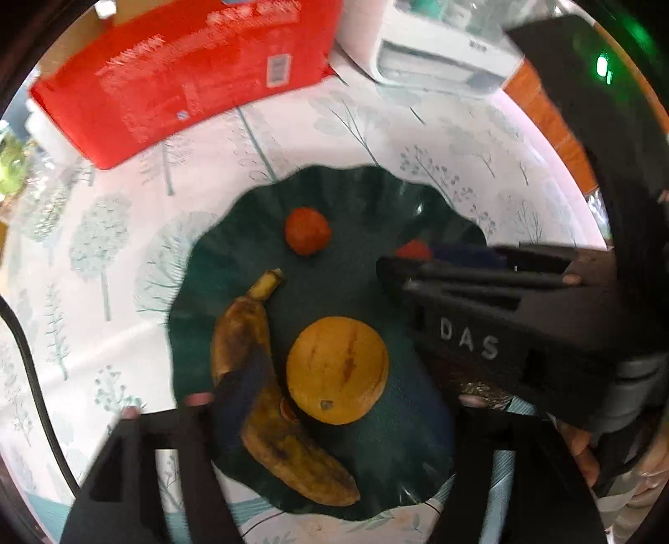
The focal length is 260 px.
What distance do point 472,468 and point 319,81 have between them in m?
0.335

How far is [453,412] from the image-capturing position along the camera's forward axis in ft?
0.223

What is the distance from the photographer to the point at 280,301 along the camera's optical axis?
15.9cm

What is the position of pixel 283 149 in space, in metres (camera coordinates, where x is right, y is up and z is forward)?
(-0.043, 0.116, 0.199)

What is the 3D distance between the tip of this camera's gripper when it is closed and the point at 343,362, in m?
0.043

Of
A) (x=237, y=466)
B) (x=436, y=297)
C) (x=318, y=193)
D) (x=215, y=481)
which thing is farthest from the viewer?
(x=318, y=193)

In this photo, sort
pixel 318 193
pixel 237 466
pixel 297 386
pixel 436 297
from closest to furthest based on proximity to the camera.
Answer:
pixel 436 297, pixel 297 386, pixel 237 466, pixel 318 193

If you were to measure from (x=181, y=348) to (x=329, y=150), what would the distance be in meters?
0.192

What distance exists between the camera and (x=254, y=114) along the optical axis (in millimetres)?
207

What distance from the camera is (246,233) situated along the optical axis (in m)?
0.154

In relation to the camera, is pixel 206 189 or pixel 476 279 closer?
pixel 476 279

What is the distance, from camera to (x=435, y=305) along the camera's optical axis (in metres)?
0.064

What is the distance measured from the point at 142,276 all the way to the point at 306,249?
0.128 metres

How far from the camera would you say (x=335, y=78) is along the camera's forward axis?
0.786 ft

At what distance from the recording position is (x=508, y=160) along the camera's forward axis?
0.248 meters

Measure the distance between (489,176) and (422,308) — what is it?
0.253 meters

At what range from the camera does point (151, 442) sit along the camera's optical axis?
0.180 feet

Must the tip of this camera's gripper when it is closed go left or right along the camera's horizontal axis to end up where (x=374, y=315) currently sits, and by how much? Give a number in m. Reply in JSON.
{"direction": "right", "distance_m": 0.027}

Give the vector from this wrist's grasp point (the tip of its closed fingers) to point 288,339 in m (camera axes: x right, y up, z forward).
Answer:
(-0.027, 0.001, 0.023)

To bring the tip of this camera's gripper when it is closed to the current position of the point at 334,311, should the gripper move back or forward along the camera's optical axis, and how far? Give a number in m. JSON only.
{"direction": "forward", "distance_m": 0.031}

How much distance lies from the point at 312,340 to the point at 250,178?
15.1cm

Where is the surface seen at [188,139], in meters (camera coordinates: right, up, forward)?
(-0.139, 0.138, 0.190)

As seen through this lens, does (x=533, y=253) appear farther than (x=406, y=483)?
No

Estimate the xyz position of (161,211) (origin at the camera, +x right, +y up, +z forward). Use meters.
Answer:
(-0.139, 0.058, 0.169)

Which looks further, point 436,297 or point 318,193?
point 318,193

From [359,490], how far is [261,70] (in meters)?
0.344

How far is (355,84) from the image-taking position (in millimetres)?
240
